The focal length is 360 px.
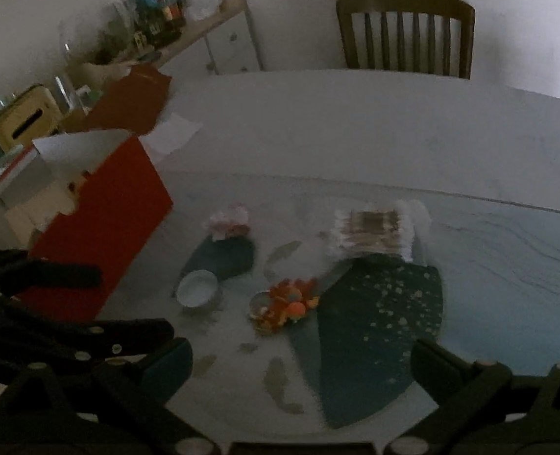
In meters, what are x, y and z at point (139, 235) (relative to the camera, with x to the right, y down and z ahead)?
(-0.159, 0.007, 0.393)

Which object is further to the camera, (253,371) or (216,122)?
(216,122)

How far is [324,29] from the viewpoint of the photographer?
1166 millimetres

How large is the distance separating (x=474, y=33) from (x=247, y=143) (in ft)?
3.227

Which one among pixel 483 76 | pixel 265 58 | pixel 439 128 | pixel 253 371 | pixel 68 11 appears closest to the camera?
pixel 253 371

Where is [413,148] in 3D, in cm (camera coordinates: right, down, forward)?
(15.8, -9.7, 41.1)

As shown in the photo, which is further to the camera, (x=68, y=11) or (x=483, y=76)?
(x=483, y=76)

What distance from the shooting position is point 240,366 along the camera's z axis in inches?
10.79

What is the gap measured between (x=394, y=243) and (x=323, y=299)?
0.254 ft

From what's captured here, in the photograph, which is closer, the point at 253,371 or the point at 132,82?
the point at 253,371

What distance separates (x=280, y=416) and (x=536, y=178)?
365mm

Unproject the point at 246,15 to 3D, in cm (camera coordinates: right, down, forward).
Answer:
(-13.2, -78.4, 118.2)

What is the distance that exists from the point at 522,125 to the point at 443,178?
17.9 centimetres

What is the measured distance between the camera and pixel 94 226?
0.333 meters

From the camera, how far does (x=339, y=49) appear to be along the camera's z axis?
1.206 metres

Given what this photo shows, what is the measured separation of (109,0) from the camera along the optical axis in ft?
2.976

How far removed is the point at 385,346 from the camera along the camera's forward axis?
10.13 inches

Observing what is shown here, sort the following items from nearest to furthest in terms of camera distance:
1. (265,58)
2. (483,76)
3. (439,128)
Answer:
1. (439,128)
2. (483,76)
3. (265,58)

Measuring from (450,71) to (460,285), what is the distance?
1031 millimetres

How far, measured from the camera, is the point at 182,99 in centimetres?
67.0

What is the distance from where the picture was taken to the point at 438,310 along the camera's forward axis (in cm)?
26.7

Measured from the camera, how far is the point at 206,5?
1.102 m

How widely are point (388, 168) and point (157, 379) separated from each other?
0.356 m
